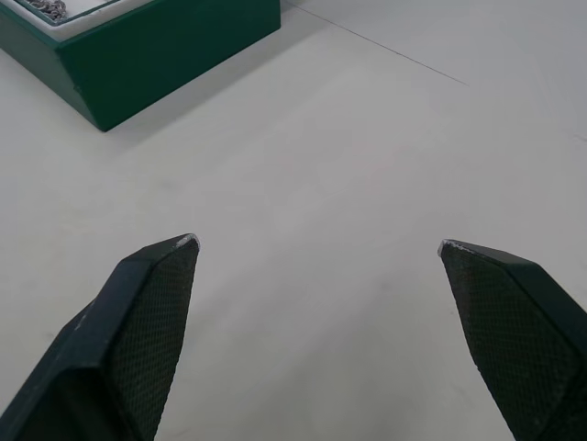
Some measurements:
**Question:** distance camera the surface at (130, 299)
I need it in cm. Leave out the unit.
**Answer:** 6.3

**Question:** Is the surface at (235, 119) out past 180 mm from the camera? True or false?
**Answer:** True

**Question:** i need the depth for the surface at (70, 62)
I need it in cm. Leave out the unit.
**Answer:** 18.5

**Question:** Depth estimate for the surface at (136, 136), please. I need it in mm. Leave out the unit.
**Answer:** 221

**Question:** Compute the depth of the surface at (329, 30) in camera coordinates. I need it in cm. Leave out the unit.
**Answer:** 28.4

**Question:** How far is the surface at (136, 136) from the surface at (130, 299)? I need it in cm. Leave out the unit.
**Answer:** 18.5

